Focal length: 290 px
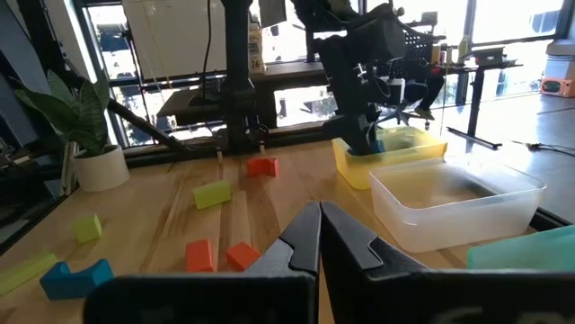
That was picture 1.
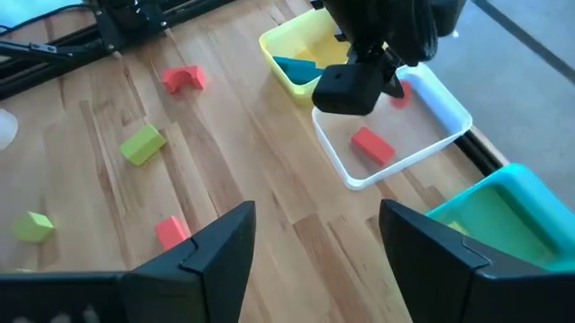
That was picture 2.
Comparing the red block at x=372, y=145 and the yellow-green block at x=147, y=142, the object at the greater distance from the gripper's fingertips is the yellow-green block.
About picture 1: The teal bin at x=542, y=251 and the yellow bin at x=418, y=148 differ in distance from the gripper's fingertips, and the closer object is the teal bin.
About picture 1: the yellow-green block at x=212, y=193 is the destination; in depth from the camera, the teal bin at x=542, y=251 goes farther
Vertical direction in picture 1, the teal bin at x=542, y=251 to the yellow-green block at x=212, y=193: up.
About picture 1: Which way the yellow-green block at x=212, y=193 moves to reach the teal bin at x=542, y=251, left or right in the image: right.
